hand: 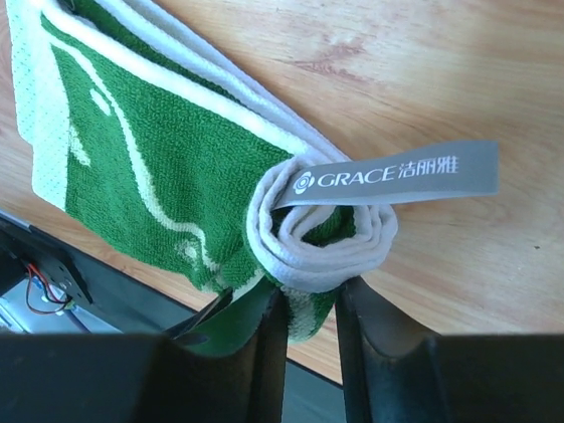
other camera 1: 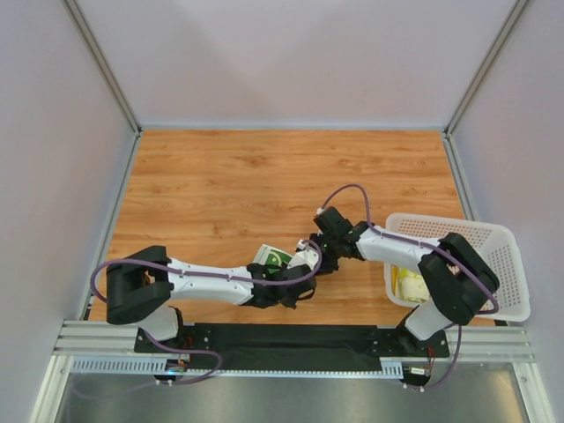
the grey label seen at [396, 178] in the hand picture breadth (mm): 12
